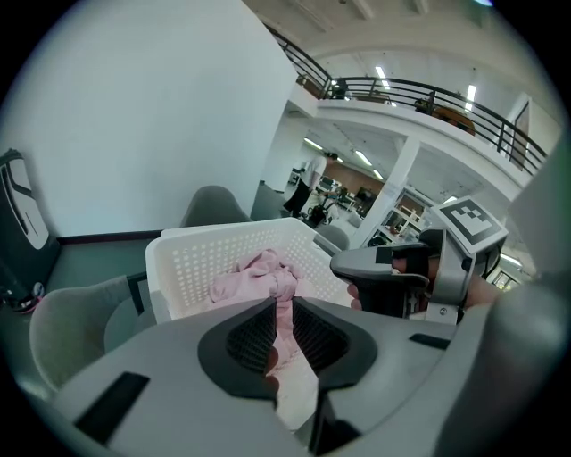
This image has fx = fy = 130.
- Point to the clothes, then give the depth in inches.
= (260, 272), 11 inches
- Quick check: how far is pixel (229, 236) from pixel (227, 138)? In inches, please. Round it. Digits only.
= 51
- Give a pixel on the basket, and its distance along the optical axis in inches.
= (201, 263), 9 inches
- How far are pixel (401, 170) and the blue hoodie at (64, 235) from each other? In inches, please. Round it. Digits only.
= not in view
